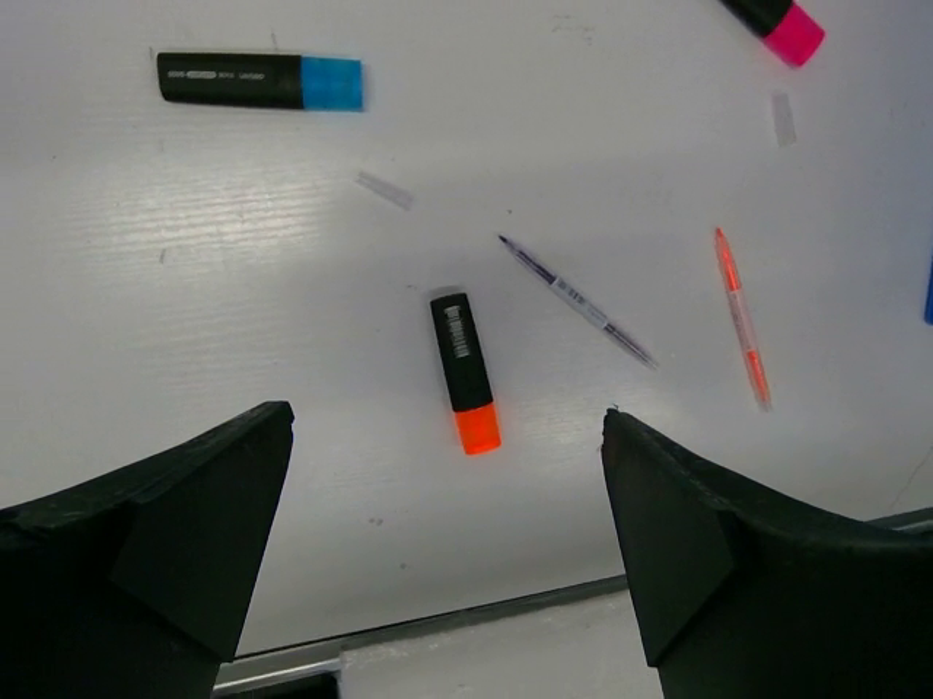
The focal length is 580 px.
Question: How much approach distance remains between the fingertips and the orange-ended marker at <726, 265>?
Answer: 8.7 in more.

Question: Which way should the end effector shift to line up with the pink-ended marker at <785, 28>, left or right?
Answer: Right!

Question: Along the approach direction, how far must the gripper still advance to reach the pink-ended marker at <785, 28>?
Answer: The pink-ended marker at <785, 28>: 11.9 in.

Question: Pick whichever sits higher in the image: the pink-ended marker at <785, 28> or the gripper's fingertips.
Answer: In the image, the pink-ended marker at <785, 28> appears higher than the gripper's fingertips.

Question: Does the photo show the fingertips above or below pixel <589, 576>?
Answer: In the photo, the fingertips are above pixel <589, 576>.

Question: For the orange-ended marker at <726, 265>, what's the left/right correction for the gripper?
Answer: 7.3 in right.

